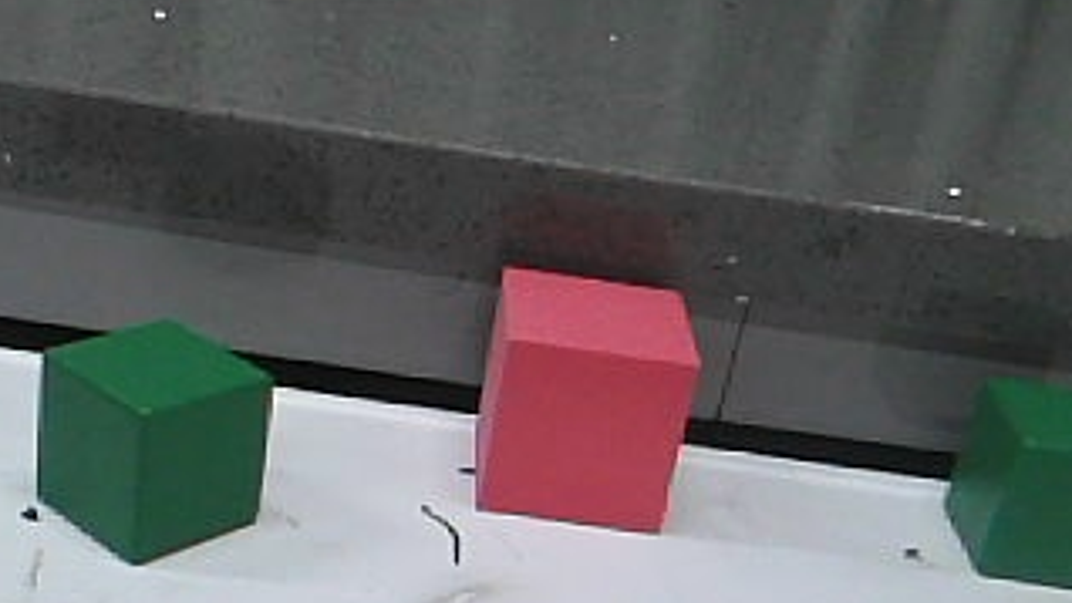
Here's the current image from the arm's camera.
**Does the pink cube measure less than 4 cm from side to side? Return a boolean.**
false

